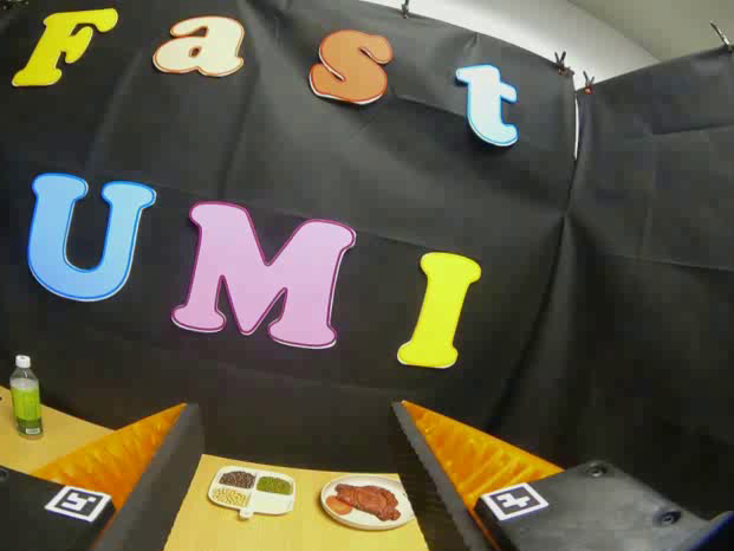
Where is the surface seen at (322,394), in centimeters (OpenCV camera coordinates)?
(-8.8, 29.2, 79.0)

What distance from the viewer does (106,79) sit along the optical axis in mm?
662

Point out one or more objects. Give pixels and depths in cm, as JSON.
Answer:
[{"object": "green-labelled bottle", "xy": [26, 396], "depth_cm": 47.0}]

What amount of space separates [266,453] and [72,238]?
0.701 meters

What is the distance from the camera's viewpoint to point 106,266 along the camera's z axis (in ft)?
2.243

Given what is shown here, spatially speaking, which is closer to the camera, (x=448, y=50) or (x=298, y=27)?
(x=298, y=27)

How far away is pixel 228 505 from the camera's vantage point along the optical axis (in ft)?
1.661

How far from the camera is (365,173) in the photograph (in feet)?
2.626

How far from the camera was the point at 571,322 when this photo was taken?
34.38 inches

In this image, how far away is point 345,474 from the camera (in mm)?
715

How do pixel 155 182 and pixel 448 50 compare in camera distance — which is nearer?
pixel 155 182

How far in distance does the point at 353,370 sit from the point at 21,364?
675 millimetres

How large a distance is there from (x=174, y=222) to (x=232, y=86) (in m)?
0.379

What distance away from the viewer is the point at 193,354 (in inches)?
28.69

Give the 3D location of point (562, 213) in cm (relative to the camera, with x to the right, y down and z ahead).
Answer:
(52.0, -17.4, 91.9)

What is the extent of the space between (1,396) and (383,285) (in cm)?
95.1

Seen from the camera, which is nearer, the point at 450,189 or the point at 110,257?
the point at 110,257

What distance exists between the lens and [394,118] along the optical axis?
812 mm
